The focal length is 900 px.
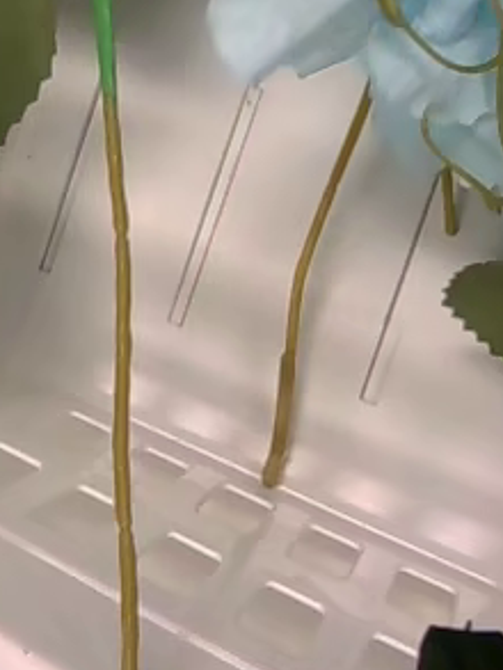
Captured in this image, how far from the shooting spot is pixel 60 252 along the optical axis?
0.908ft

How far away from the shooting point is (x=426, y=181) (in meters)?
0.248

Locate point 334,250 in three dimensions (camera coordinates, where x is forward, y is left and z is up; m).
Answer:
(0.255, -0.023, 0.024)

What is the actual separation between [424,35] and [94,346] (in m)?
0.137

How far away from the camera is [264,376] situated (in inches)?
10.29

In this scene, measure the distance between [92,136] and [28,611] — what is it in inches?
5.95

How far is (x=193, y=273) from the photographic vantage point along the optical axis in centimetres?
26.6

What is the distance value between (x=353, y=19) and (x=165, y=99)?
0.092m

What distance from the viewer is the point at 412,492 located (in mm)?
252

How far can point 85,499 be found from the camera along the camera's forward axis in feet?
0.724

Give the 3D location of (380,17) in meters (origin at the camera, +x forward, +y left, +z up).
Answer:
(0.194, -0.029, 0.071)

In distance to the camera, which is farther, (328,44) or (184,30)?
(184,30)

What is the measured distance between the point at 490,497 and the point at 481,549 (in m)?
0.014

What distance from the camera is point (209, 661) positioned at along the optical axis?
0.584ft

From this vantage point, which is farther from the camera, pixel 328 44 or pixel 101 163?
pixel 101 163

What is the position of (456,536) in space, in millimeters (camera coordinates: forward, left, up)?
(248, -53, -52)

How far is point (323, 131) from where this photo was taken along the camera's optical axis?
0.254m

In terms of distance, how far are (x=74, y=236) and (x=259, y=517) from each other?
0.334 feet

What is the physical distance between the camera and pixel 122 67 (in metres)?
0.268

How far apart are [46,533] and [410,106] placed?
127 millimetres

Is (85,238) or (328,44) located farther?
(85,238)
